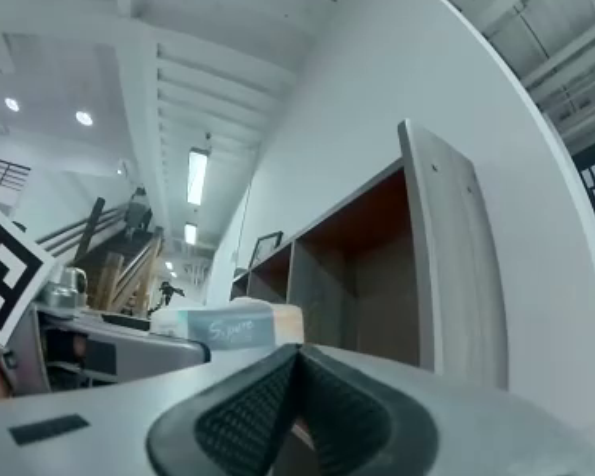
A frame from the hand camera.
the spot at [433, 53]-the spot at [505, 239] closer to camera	the spot at [505, 239]
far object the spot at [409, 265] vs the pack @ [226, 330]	the spot at [409, 265]
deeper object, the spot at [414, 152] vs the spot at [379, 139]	the spot at [379, 139]
